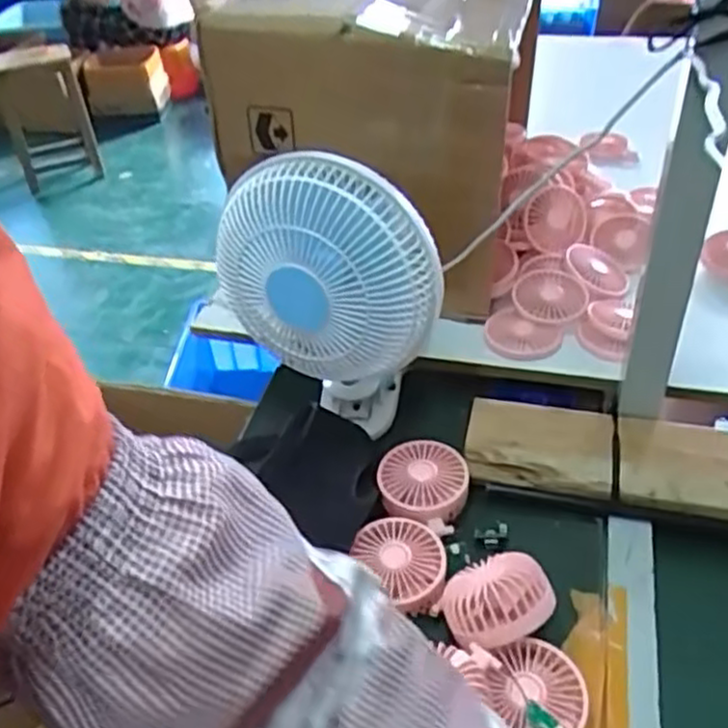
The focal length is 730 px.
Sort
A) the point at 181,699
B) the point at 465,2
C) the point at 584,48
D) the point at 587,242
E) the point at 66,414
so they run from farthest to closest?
the point at 584,48
the point at 587,242
the point at 465,2
the point at 181,699
the point at 66,414

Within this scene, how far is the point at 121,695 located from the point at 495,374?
0.649 meters

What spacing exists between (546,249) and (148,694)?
82.4 centimetres

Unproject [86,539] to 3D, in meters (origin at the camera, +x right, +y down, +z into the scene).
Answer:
(-0.091, 0.058, 0.240)

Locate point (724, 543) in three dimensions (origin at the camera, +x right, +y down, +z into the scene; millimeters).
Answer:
(340, 169, 693)

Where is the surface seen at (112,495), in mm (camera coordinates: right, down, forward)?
(-86, 45, 250)

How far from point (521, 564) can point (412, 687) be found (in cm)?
30.2

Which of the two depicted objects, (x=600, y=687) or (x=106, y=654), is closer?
(x=106, y=654)

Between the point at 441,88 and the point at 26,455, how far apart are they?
2.039 feet

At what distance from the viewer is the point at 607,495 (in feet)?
2.337

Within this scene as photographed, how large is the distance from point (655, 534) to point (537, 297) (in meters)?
0.318

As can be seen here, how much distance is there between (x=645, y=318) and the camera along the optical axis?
75.0 centimetres

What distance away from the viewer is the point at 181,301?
263.3cm

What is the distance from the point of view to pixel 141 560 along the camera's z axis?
0.252 m

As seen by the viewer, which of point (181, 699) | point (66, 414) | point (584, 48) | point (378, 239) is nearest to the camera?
point (66, 414)

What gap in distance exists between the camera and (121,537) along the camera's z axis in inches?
9.82

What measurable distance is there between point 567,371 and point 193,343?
1496mm

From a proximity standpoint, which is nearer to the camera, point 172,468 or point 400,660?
point 172,468

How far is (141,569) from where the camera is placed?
25.1 cm

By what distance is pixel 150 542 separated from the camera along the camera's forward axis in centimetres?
25.5

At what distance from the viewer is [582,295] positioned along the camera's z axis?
922 mm

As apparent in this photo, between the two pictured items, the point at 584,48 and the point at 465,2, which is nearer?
the point at 465,2

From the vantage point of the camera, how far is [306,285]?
627 mm
